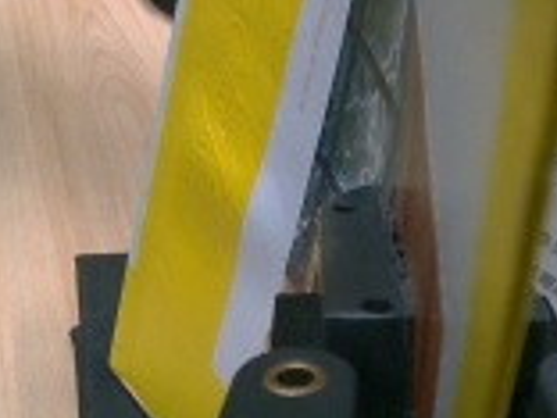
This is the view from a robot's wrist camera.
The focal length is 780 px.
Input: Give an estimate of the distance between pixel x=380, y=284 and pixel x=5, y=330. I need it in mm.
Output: About 229 mm, straight-line.
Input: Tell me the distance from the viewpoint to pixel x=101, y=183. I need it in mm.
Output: Close to 354 mm.
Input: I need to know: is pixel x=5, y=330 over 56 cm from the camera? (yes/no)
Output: no
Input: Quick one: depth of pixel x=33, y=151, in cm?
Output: Pixel x=33, y=151 sits about 36.6 cm away.
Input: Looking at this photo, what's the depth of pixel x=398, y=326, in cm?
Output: Pixel x=398, y=326 sits about 7.8 cm away.
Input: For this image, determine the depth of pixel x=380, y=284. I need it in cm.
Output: The depth is 8.4 cm.
